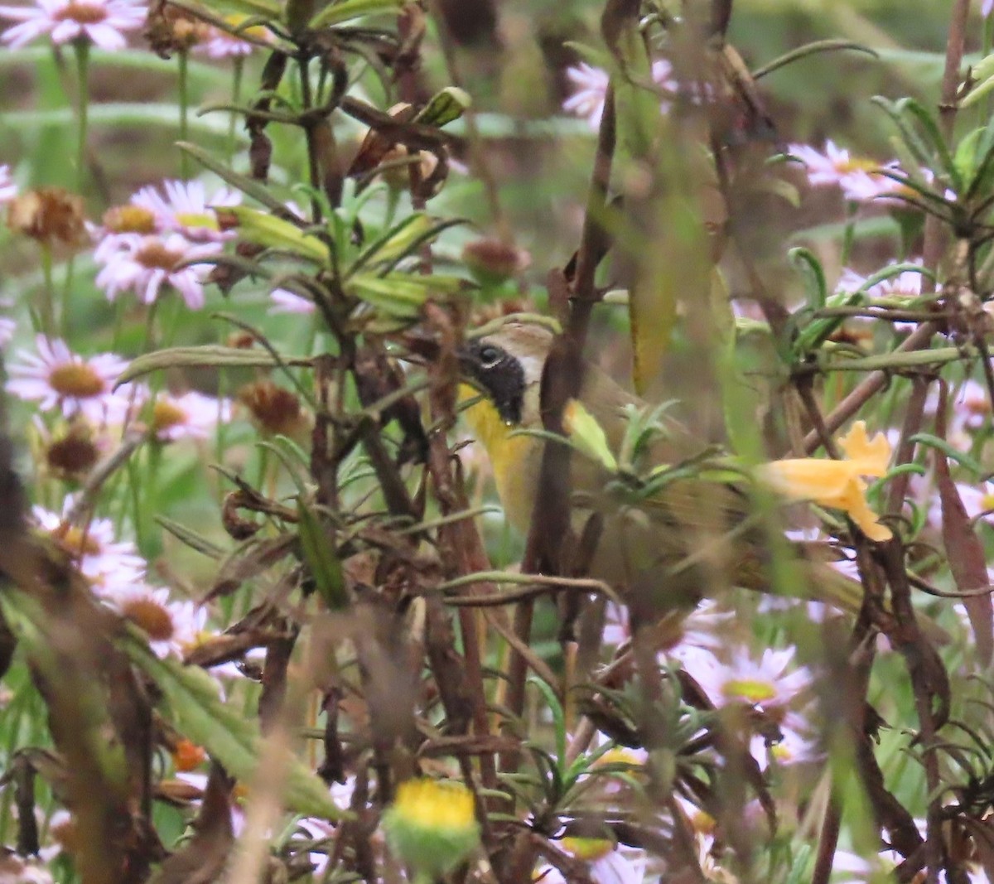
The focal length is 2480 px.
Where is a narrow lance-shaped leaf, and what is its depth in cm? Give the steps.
Position in the image: (223, 727)
Edge pixels: (121, 640), (340, 818)
Span in the image = √((340 - 121)² + (818 - 640)²) = 282 px
True span ≈ 5.1 cm
Distance = focal length · true span / span in the image = 2480 · 5.1 / 282 = 44.9 cm
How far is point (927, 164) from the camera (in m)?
0.511
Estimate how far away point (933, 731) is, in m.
0.501
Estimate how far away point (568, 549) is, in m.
0.525
